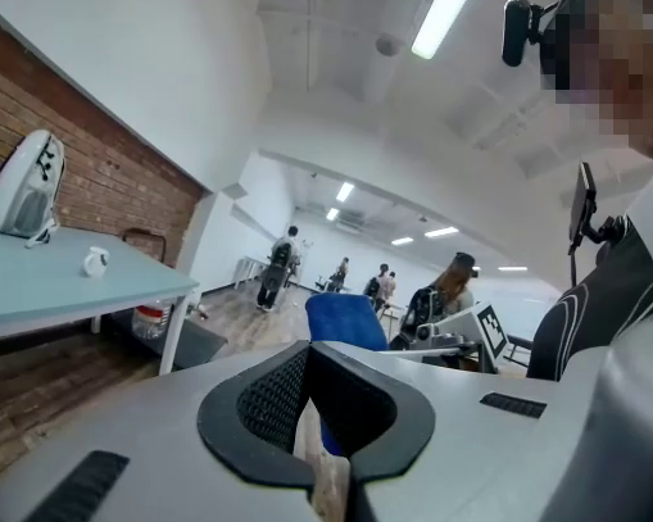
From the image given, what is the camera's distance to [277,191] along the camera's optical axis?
4125mm

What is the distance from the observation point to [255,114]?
1.903 m

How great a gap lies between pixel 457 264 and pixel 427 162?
1542 millimetres

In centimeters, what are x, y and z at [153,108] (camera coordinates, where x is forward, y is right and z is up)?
(69.8, -103.3, 92.6)

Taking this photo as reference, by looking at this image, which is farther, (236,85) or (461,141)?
(461,141)

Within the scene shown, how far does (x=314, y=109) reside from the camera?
2.018 m

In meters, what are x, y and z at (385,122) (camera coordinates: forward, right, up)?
(2.106, 0.791, 1.745)

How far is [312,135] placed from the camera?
6.649 feet

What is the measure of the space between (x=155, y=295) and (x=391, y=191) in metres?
2.305

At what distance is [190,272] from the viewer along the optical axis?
1.802 metres

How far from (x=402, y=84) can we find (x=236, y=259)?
3.900 metres

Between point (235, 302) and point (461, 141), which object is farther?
point (235, 302)

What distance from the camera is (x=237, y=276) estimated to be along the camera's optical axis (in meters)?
3.965

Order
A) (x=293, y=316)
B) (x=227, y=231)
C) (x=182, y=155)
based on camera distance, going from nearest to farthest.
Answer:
(x=182, y=155) < (x=227, y=231) < (x=293, y=316)

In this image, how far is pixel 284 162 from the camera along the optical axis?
2.196m

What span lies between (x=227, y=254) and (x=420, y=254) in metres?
5.436

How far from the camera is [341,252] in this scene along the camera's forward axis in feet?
19.272

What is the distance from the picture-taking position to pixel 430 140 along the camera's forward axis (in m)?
2.166

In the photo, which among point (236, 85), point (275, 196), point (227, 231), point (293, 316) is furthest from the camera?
point (275, 196)

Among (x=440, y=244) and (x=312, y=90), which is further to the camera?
(x=440, y=244)

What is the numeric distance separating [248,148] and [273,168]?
1.527 m

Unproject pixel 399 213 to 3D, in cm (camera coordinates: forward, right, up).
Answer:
(466.3, 183.8, 116.4)

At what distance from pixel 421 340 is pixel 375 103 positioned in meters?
2.912
